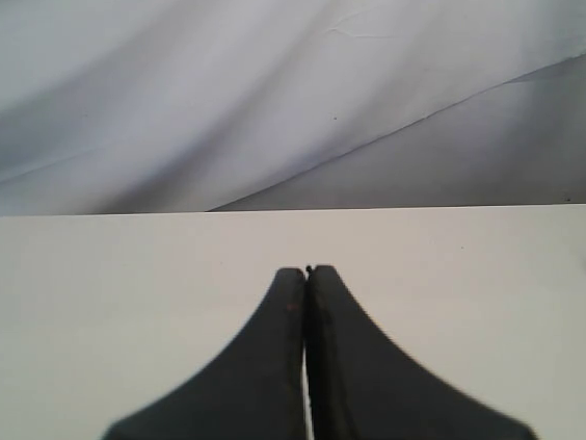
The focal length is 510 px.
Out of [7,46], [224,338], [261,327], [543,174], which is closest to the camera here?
[261,327]

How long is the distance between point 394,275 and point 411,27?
52.4 cm

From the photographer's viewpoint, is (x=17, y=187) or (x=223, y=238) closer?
(x=223, y=238)

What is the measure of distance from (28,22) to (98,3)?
4.34 inches

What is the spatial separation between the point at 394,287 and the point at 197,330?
8.12 inches

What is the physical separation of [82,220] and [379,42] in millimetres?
573

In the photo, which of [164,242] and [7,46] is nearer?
[164,242]

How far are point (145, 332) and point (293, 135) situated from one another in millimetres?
551

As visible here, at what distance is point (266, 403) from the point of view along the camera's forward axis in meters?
0.064

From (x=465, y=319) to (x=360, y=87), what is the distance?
54.7 cm

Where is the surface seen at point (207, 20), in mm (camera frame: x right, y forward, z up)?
(-140, 821, 325)

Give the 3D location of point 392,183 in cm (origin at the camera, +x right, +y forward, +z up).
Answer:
(20.1, 103.1, 7.4)

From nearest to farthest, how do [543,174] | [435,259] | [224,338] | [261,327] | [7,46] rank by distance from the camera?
[261,327] < [224,338] < [435,259] < [7,46] < [543,174]

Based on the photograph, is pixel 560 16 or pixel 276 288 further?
pixel 560 16

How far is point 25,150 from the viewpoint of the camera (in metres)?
0.879

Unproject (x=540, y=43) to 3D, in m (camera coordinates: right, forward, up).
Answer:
(0.463, 0.938, 0.330)

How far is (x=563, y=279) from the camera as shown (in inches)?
22.12

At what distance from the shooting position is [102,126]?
87.8 cm

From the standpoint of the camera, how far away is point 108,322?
0.490m

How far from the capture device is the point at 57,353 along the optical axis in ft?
1.487

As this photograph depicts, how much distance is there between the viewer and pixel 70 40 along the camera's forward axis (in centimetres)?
80.4

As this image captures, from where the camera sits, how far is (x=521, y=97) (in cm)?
98.2

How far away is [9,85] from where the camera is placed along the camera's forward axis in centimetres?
82.5
